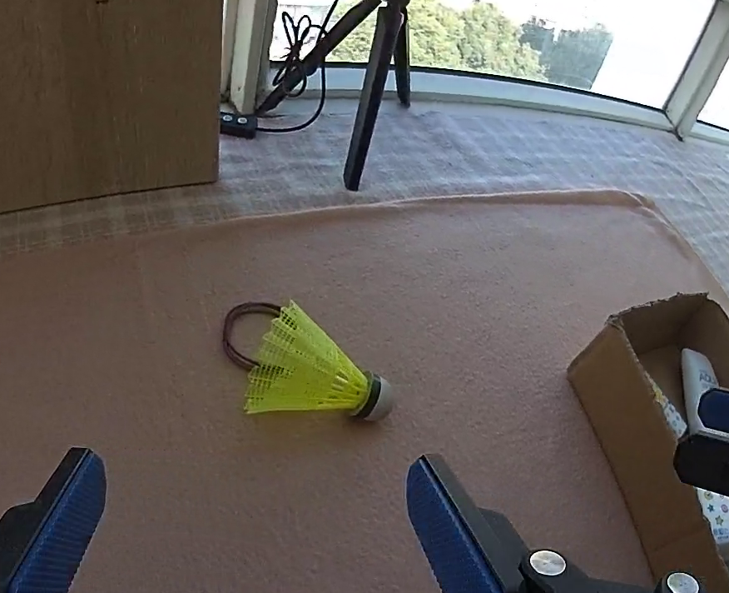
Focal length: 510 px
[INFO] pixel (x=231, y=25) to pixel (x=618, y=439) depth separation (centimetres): 10.1
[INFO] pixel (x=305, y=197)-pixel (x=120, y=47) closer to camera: pixel (x=120, y=47)
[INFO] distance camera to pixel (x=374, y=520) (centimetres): 25.4
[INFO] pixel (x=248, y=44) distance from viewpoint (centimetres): 41.6
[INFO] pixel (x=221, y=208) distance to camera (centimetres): 37.7
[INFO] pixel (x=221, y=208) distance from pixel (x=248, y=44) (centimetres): 16.6
